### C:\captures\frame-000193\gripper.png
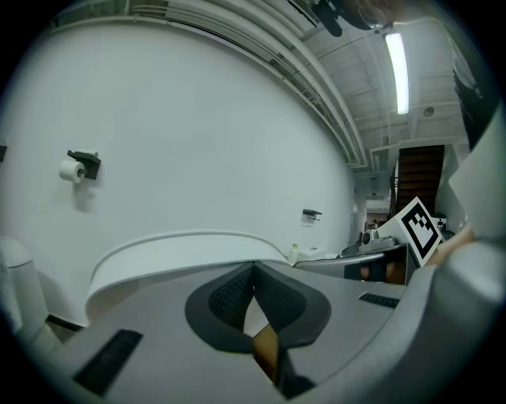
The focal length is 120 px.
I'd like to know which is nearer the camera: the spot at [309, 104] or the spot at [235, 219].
the spot at [235, 219]
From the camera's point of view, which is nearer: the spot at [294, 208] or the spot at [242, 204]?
the spot at [242, 204]
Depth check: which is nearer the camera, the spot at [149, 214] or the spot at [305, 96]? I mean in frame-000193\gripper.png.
the spot at [149, 214]
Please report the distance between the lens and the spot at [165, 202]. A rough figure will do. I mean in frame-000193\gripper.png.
516 mm
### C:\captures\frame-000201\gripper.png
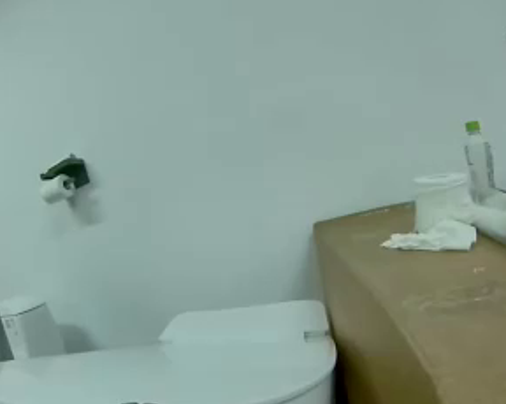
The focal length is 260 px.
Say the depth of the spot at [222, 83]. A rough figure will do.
835 mm
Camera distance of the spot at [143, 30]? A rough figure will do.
840 mm
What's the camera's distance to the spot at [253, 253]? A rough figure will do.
855 mm
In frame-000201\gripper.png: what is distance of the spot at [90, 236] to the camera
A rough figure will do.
906 mm
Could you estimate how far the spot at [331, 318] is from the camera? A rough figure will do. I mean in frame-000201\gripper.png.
556 mm
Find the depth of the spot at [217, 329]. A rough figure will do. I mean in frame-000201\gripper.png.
581 mm
